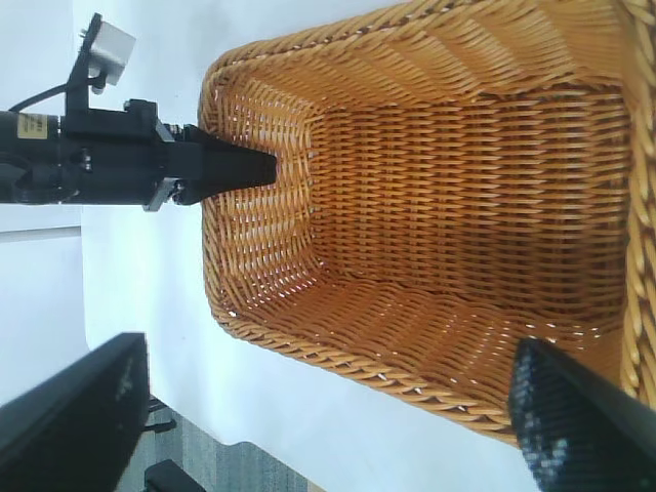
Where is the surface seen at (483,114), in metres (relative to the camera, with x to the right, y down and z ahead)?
(0.087, -0.069, 0.302)

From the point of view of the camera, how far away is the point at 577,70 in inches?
10.20

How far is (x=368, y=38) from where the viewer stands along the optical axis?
261 millimetres

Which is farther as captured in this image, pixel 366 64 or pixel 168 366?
pixel 168 366

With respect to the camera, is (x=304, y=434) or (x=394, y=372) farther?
(x=304, y=434)

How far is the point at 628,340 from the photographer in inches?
7.11

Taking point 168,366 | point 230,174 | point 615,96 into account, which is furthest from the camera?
point 168,366

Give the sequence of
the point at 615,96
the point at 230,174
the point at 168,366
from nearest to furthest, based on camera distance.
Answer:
1. the point at 615,96
2. the point at 230,174
3. the point at 168,366

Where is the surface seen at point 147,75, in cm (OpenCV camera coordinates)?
(-19.3, -16.7, 55.5)

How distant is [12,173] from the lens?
27.4 cm

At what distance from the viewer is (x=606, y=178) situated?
26.2 cm

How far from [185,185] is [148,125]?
0.041 metres

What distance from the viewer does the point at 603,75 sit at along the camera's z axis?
25.5 centimetres

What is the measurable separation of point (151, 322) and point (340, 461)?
0.296 m

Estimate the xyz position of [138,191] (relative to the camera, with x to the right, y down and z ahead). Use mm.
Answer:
(-115, -26, 315)

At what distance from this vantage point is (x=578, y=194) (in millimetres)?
271

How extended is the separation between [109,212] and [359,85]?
443 millimetres

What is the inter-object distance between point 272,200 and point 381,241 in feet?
0.296

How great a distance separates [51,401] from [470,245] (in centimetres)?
26.2

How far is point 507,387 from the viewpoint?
239 millimetres

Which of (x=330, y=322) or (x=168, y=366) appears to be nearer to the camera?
(x=330, y=322)

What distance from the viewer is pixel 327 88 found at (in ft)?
1.115

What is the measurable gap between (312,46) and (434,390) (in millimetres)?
188
